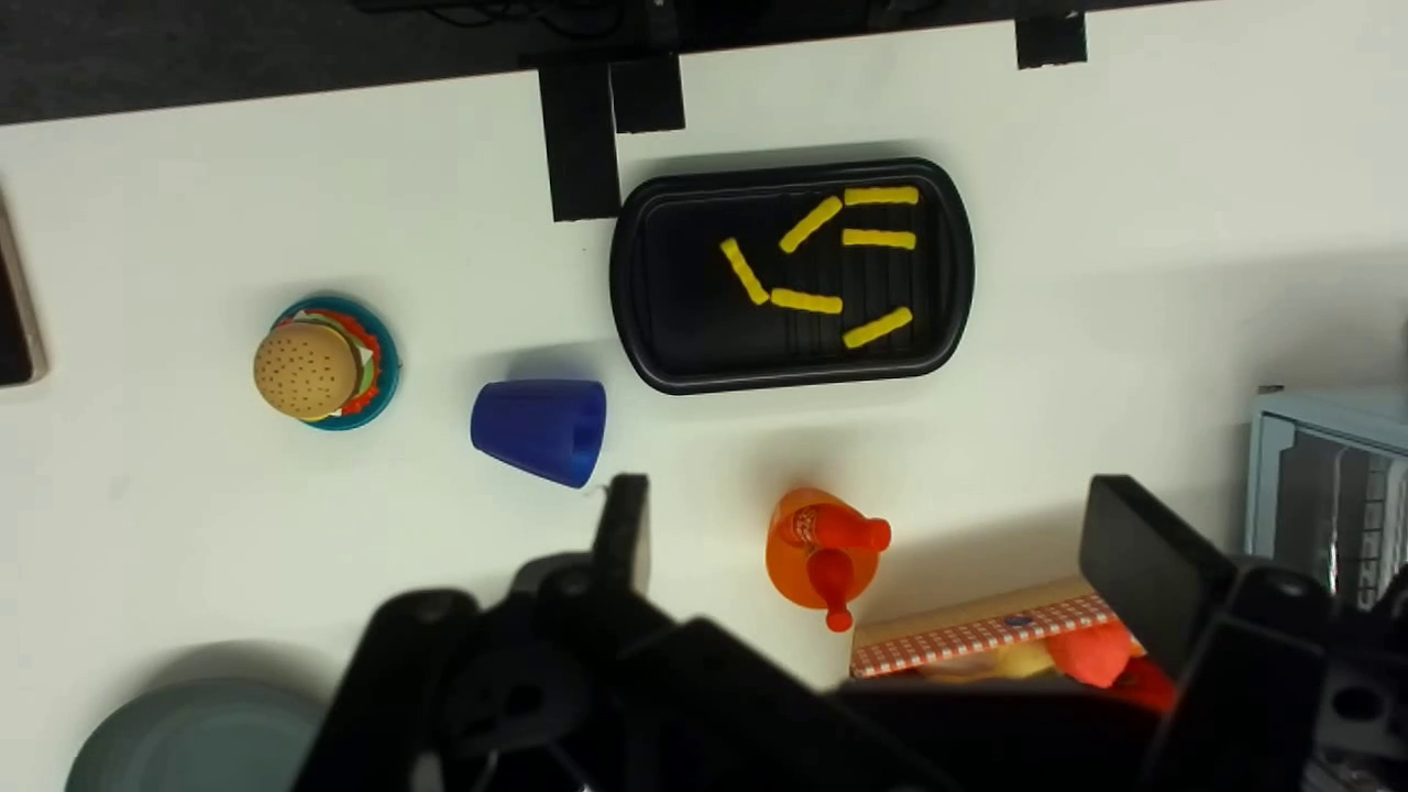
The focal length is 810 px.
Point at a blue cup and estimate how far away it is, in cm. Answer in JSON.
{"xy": [540, 416], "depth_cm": 54.9}
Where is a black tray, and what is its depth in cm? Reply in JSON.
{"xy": [711, 342], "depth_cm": 59.7}
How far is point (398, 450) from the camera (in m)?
0.61
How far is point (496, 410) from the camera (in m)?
0.56
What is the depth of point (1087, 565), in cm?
15.9
